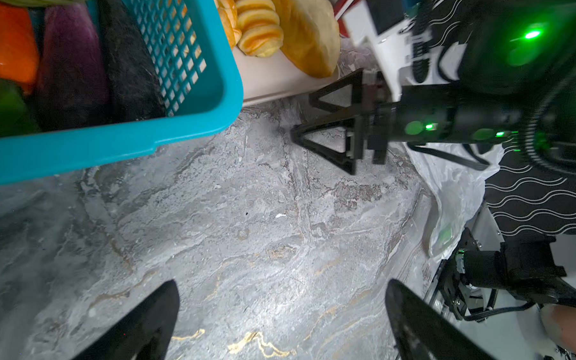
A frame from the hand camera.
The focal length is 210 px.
Looking at the spot at pixel x=58, y=117 and the spot at pixel x=262, y=135, the one further back is the spot at pixel x=262, y=135.
From the lens, the spot at pixel x=143, y=149 is about 10 centimetres away.
Depth comparison of the spot at pixel x=154, y=258 and the spot at pixel x=229, y=80: the farther is the spot at pixel x=154, y=258.
The camera's distance to the spot at pixel x=100, y=19 comes out to 17 centimetres.
Relative to the camera, the spot at pixel x=519, y=70 sits at a depth of 16 centimetres.
